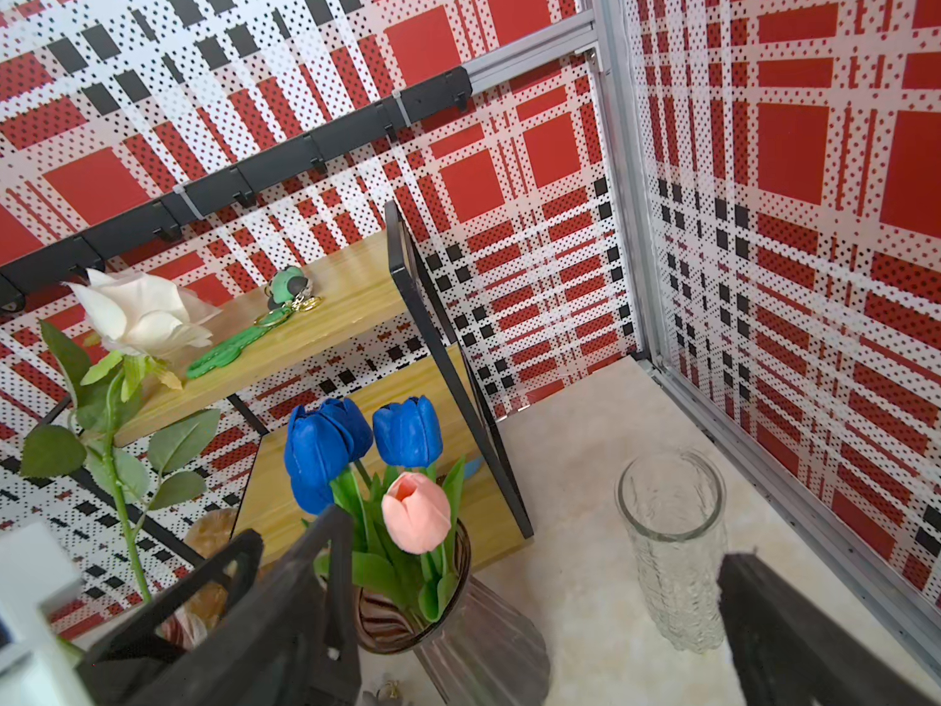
Operator: How far laterally do the gripper fingers have to travel to be aligned with the smoky vase at (486,652)?
A: 2.7 cm to the right B: 2.7 cm to the left
Robot: B
Operator: How far is the smoky vase at (486,652) beyond where the jaws currently end, along the gripper axis?
A: 14.2 cm B: 31.1 cm
Robot: A
Operator: Should the gripper go up or down in the onboard camera view so it's aimed squarely at the smoky vase at (486,652)?
A: up B: down
Robot: B
